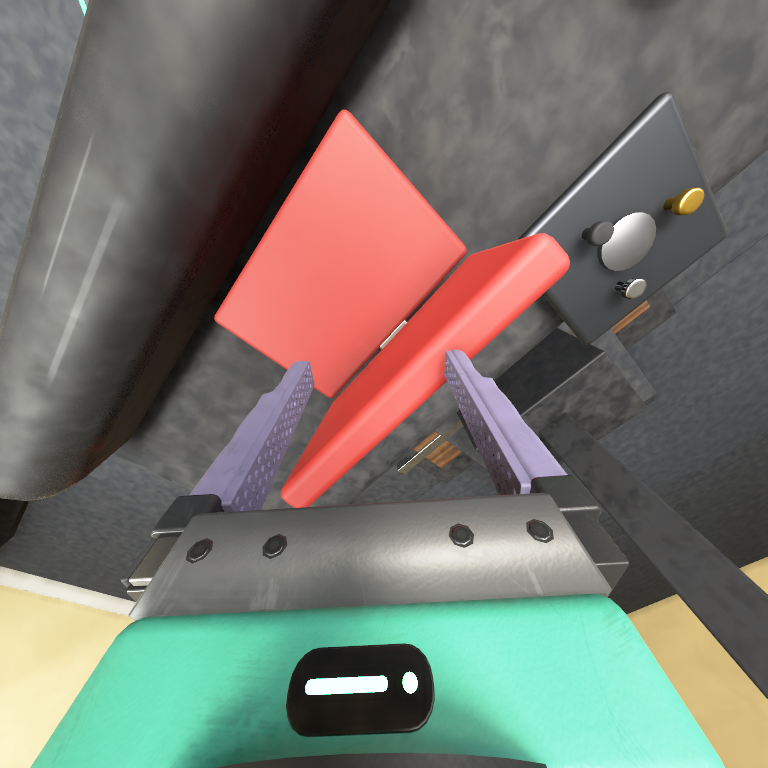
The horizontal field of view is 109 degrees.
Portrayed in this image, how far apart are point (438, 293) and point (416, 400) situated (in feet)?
0.504

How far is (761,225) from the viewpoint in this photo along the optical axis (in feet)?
3.766

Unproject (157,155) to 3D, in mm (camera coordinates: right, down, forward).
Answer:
(-179, -180, 216)

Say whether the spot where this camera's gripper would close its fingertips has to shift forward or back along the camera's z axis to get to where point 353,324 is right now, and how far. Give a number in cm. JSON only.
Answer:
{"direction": "forward", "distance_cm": 17.0}

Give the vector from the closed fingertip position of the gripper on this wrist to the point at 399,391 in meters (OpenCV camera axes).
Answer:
(0.014, 0.015, 0.010)

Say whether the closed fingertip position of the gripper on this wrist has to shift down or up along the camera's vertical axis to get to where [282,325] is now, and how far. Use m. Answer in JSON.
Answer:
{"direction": "up", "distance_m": 0.062}

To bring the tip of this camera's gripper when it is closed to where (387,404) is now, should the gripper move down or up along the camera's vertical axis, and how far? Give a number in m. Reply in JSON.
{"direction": "down", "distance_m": 0.023}

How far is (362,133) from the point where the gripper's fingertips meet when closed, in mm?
239

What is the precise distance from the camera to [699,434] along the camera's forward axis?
1.702 m

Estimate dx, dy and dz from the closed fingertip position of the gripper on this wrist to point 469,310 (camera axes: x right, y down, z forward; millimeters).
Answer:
(53, -32, -11)

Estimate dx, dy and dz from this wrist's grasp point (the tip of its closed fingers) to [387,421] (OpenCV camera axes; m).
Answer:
(0.006, 0.035, 0.019)

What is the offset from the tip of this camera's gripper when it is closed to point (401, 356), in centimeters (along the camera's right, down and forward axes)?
(1.7, -1.1, 3.9)

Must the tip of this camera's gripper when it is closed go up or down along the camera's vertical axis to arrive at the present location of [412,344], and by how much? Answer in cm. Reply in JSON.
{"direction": "up", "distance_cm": 2.0}

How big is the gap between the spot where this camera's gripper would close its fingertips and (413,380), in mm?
24

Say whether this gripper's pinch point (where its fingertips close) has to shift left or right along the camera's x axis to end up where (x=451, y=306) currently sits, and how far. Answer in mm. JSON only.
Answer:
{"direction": "right", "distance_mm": 50}

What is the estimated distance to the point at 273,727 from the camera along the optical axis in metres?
0.034

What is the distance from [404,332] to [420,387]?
4.91 inches

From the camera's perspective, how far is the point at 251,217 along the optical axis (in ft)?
1.100

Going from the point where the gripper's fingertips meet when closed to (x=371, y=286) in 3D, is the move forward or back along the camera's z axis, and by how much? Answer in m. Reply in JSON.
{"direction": "forward", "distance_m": 0.150}

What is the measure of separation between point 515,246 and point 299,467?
0.221m
